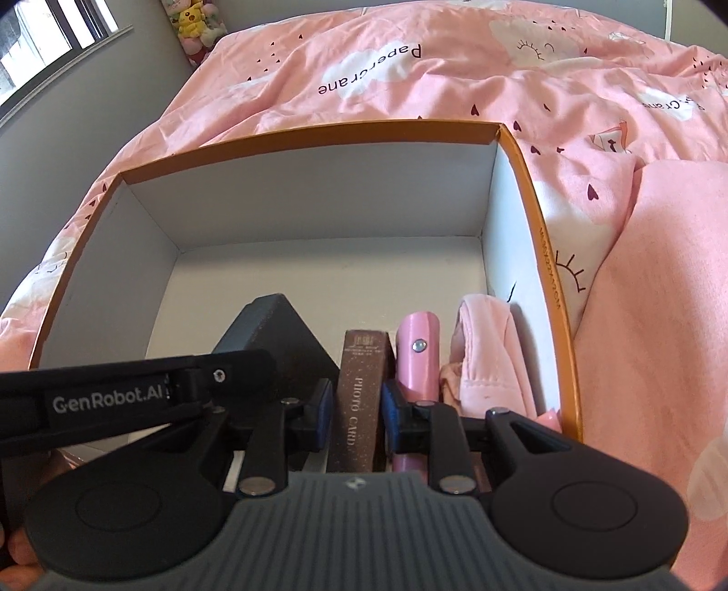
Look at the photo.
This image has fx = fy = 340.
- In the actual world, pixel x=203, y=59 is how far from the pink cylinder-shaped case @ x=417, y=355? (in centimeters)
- 204.8 cm
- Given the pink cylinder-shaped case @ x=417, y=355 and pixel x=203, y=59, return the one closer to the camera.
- The pink cylinder-shaped case @ x=417, y=355
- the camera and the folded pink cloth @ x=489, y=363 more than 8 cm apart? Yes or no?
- Yes
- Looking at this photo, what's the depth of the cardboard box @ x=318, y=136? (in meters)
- 0.193 m
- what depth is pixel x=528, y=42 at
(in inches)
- 16.6 in
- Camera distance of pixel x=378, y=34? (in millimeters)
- 407 mm
